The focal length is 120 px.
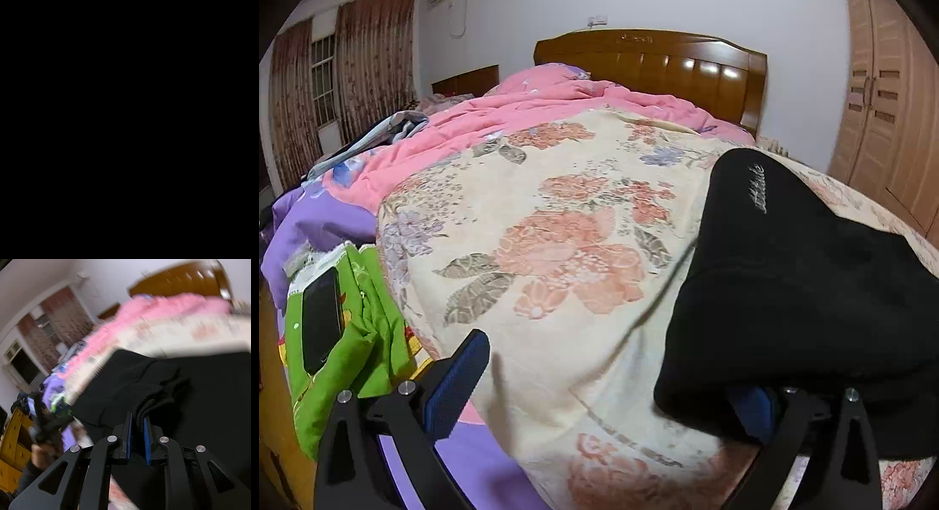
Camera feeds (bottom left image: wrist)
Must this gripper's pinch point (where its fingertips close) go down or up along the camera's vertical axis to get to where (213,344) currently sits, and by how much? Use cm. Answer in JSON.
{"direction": "up", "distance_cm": 13.9}

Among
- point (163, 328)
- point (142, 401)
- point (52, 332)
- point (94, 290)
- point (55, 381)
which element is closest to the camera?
point (142, 401)

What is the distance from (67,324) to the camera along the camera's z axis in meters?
3.489

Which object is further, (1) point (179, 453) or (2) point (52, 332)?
(2) point (52, 332)

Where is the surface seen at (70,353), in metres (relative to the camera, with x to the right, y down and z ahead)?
(-0.526, -0.297, 1.017)

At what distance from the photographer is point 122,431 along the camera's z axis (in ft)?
0.303

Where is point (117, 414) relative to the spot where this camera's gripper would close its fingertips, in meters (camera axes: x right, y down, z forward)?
(-0.025, 0.000, 0.031)

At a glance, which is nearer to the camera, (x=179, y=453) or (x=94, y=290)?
(x=179, y=453)

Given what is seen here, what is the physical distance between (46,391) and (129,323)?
910 mm

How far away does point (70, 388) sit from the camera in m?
0.470

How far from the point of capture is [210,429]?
0.110 m

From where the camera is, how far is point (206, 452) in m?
0.056

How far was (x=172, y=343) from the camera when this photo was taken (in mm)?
311

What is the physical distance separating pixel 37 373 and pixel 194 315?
4.389 m

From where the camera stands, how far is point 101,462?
0.189 feet

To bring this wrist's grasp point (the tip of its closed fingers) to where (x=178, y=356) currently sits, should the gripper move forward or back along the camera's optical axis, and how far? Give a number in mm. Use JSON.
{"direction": "forward", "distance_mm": 131}

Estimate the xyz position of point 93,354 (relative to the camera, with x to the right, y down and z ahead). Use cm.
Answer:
(-17.0, -15.4, 59.5)

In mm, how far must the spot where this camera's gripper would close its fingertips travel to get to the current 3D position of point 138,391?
39

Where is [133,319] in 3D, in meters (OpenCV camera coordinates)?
(0.061, -0.650, 1.058)

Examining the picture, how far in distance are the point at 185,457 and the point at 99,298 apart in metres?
3.814

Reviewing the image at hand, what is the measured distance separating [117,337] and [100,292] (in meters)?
3.077

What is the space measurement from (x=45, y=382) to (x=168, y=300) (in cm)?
160.9

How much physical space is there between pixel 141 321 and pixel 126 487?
742 millimetres

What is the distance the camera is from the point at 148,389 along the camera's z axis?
14.9 centimetres

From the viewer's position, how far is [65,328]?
348.7 cm

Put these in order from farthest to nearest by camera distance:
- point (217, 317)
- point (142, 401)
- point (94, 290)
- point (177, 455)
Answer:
point (94, 290) → point (217, 317) → point (142, 401) → point (177, 455)
